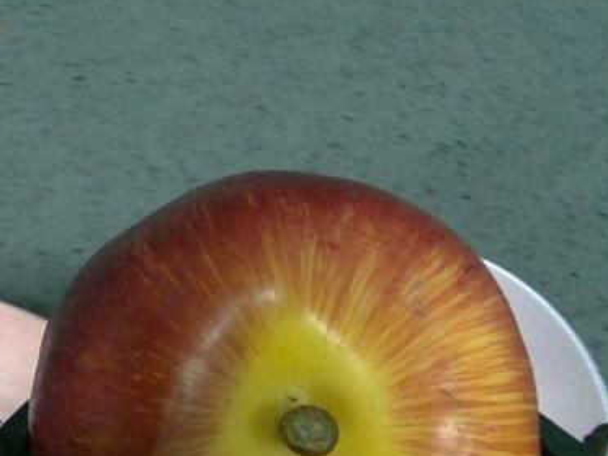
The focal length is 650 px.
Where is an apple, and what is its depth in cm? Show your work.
Position in the image: (283, 424)
Edges: (31, 429), (536, 429)
Size in the image = 536 − 31 = 505 px
Actual size ≈ 6.4 cm
Depth = focal length × actual size ÷ size in the image = 650 × 6.4 ÷ 505 = 8.2 cm
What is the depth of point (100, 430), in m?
0.077
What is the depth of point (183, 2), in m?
0.299
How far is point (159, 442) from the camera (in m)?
0.076
